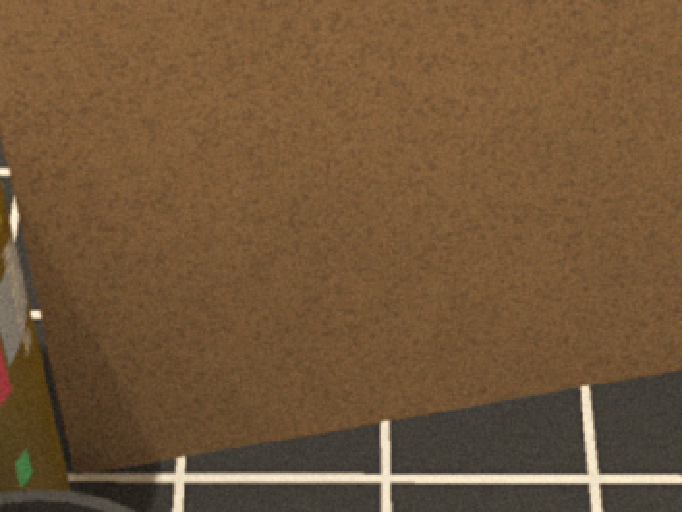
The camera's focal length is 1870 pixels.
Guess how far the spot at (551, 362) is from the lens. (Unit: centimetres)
~53.8 centimetres
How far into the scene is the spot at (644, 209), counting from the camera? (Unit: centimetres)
~49.2 centimetres
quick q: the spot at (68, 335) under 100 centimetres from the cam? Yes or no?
yes
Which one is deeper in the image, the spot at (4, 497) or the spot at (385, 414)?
the spot at (385, 414)
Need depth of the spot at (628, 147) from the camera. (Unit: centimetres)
~47.1 centimetres
